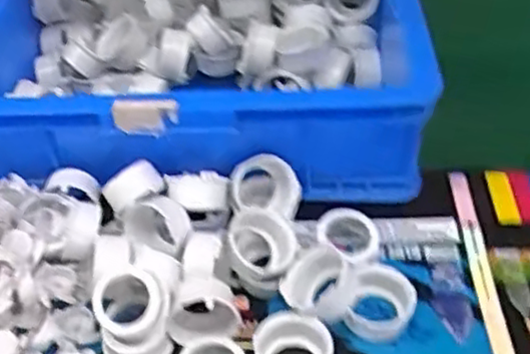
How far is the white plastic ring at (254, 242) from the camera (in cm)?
54.6
